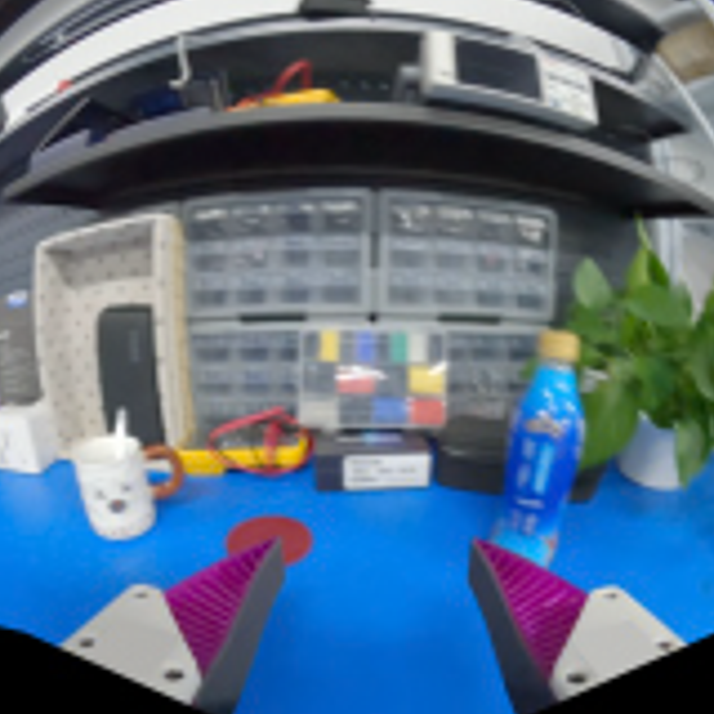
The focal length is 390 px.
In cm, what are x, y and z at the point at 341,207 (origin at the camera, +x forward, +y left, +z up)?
(51.0, 2.3, 20.6)

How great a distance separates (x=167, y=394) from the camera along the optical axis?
0.454 meters

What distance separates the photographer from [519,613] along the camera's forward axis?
0.085m

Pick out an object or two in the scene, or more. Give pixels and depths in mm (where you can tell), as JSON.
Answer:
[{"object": "potted green plant", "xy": [689, 363]}, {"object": "blue water bottle", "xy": [542, 448]}, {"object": "red coaster", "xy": [269, 537]}, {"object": "white mug", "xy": [118, 484], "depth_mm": 300}, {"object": "white box", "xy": [390, 461], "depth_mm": 433}, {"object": "blue table", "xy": [372, 564], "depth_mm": 303}]

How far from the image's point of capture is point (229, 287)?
527 millimetres

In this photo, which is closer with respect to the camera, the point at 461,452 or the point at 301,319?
the point at 461,452

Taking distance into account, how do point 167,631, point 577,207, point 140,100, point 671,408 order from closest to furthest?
point 167,631, point 671,408, point 140,100, point 577,207

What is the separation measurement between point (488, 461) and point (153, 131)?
0.552 m

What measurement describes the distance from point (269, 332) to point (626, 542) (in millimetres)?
514

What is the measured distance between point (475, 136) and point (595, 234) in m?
0.403

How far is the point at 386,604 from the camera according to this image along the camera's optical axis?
0.252 meters

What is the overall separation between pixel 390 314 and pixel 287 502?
282mm

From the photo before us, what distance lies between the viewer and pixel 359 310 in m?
0.534

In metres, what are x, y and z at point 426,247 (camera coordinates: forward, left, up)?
(0.521, -0.094, 0.153)

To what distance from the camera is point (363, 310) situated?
1.750 feet

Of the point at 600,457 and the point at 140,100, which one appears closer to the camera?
the point at 600,457

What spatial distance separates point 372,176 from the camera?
588 mm

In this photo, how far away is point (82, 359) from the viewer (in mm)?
519
